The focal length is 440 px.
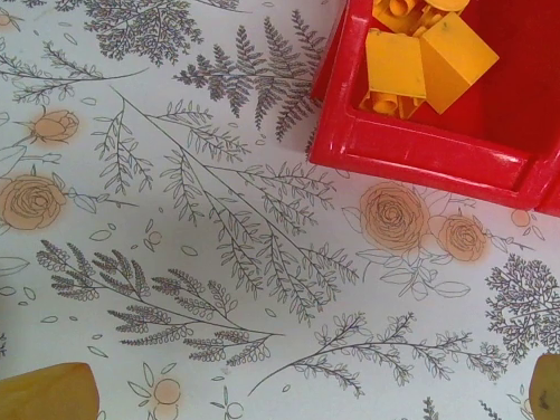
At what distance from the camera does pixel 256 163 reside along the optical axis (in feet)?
0.75

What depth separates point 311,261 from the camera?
0.21 metres

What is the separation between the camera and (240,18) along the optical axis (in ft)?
0.85

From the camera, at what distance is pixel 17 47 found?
0.23m

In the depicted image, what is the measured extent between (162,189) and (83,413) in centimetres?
13.4

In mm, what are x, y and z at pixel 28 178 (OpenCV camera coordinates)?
(-115, -14, 205)

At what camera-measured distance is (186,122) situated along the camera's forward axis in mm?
229

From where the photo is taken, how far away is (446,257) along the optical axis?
0.23 meters

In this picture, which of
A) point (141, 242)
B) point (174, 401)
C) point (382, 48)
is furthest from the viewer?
point (382, 48)

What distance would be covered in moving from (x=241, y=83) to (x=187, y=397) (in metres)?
0.16

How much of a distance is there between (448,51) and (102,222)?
0.648ft

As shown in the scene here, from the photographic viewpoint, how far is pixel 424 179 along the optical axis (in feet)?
0.68

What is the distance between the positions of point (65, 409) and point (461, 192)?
190mm

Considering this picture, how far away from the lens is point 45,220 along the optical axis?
19.9 centimetres

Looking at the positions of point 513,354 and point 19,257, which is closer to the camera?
point 19,257

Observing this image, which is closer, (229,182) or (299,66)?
(229,182)

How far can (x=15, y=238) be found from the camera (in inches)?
7.65

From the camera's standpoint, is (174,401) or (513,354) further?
(513,354)

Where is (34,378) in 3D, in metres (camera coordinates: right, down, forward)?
(-0.048, 0.033, 0.085)

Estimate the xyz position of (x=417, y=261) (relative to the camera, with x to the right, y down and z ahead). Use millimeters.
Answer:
(72, 27, 224)

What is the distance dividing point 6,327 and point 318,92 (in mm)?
184

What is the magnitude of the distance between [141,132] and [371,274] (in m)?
0.14

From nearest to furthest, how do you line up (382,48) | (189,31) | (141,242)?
(141,242), (382,48), (189,31)
